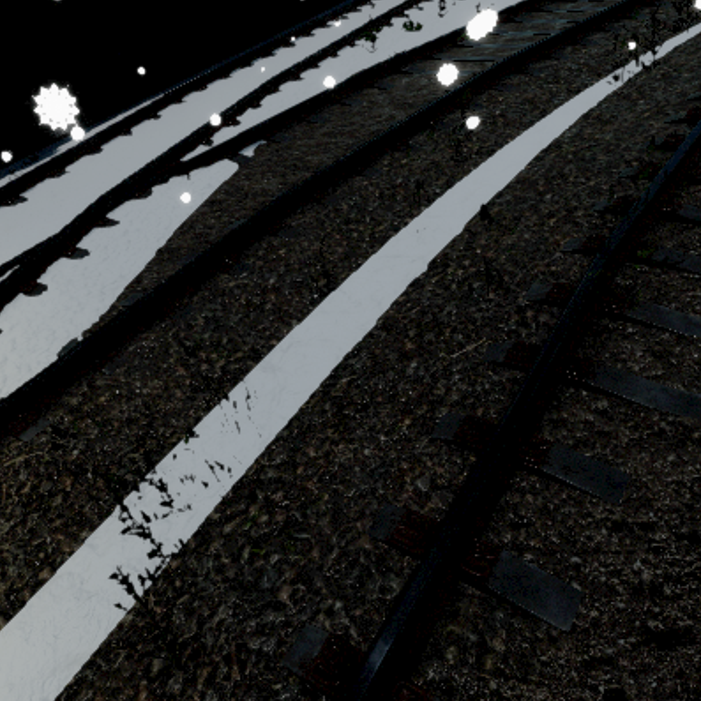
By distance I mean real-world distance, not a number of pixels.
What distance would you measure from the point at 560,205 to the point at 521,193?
1.80 ft

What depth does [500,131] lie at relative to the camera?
23.1ft

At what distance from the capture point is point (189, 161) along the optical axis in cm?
699

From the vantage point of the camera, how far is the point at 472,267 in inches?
183

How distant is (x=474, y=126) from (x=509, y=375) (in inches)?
178

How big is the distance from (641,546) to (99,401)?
127 inches

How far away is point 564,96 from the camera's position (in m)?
7.75

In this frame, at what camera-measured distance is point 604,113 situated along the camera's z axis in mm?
6993

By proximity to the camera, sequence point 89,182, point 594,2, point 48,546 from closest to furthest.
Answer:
1. point 48,546
2. point 89,182
3. point 594,2

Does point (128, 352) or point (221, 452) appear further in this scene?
point (128, 352)

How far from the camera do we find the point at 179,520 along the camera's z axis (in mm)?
3024

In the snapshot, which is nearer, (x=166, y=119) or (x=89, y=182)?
(x=89, y=182)

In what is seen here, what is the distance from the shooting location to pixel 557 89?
7939mm

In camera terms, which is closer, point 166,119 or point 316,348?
point 316,348

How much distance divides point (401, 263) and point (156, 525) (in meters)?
3.00

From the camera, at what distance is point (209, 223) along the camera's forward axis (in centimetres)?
592

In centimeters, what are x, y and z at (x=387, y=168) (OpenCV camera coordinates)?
(36, -200, 639)

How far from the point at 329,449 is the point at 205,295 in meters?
2.06

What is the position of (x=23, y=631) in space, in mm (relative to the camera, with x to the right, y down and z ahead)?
(-1623, 1394, 2570)

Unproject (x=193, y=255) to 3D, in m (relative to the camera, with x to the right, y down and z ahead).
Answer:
(-1.54, -0.92, 5.30)

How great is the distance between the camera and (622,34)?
939 centimetres

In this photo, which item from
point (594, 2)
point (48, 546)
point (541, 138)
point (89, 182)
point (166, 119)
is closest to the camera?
point (48, 546)

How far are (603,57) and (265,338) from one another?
288 inches
